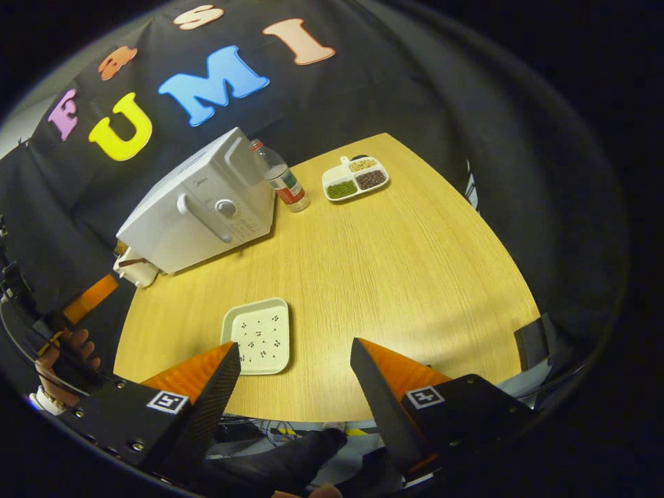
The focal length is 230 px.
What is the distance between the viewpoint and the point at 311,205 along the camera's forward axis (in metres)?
0.514

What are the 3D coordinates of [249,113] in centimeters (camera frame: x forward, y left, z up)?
(62.4, 27.3, 56.8)

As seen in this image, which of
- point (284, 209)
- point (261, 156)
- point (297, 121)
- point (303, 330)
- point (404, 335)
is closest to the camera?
point (404, 335)

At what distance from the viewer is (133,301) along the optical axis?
607 mm

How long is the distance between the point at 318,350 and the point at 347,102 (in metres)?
0.830

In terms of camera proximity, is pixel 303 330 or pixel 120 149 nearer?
pixel 303 330

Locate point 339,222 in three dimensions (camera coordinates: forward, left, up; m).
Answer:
(0.439, -0.017, 0.060)

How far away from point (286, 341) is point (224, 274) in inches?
10.39

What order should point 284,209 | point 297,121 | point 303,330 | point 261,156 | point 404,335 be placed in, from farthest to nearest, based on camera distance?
point 297,121, point 284,209, point 261,156, point 303,330, point 404,335

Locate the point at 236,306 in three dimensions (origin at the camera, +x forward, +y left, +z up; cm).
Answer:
(39.2, 18.6, -12.9)

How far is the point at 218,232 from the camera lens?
0.446 meters

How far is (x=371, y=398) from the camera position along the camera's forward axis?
0.094m

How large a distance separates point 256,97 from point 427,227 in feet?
2.445

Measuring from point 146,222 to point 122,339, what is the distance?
0.582m

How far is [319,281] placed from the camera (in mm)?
362

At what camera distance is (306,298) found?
34.9 centimetres

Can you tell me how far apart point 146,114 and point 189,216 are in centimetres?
66.4

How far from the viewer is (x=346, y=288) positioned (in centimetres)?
33.5

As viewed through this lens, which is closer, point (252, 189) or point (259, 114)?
point (252, 189)

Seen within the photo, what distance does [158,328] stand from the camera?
435 millimetres

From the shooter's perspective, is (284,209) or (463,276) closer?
(463,276)

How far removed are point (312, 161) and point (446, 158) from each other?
1.726 ft

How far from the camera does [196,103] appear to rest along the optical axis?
1.725ft
